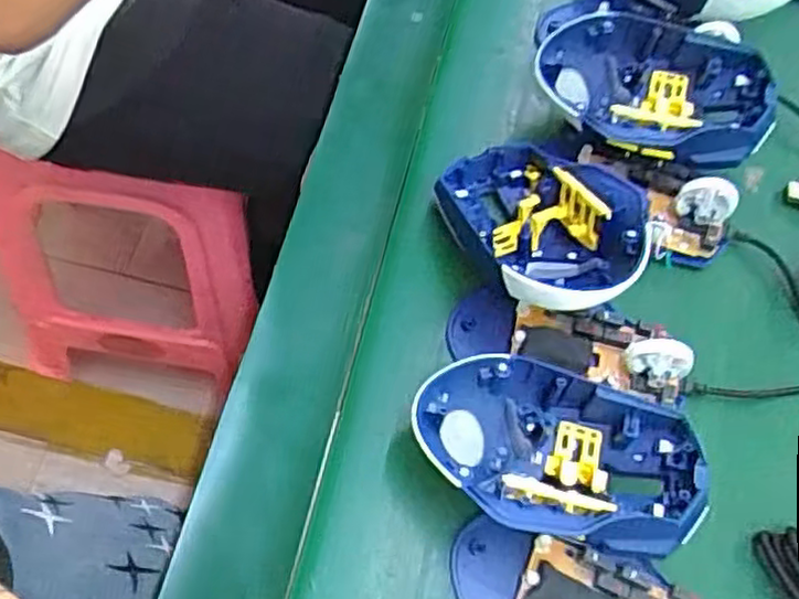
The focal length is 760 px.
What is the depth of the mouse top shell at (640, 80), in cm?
40.1
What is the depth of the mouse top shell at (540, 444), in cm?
32.2
